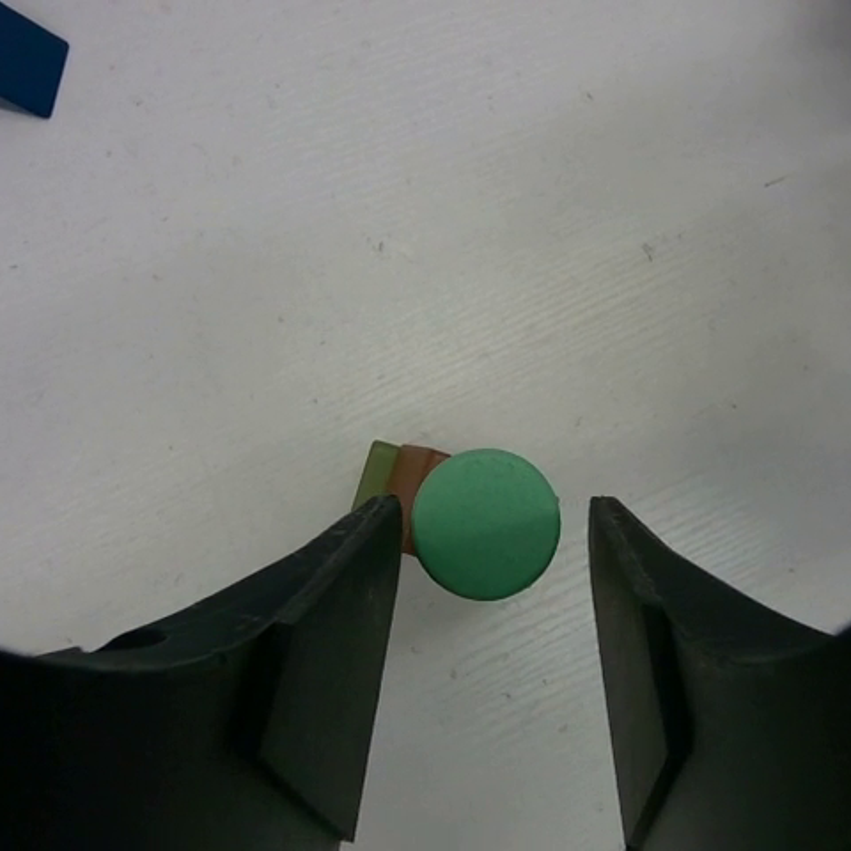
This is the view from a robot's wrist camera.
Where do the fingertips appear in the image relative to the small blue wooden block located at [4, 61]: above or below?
In the image, the fingertips are below the small blue wooden block located at [4, 61].
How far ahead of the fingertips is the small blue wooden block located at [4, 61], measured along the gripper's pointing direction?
Looks like 0.158 m.
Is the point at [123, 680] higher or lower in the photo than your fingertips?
In the photo, the point at [123, 680] appears lower than the fingertips.
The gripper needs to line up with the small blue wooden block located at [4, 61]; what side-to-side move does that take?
Maybe 0.160 m to the left.
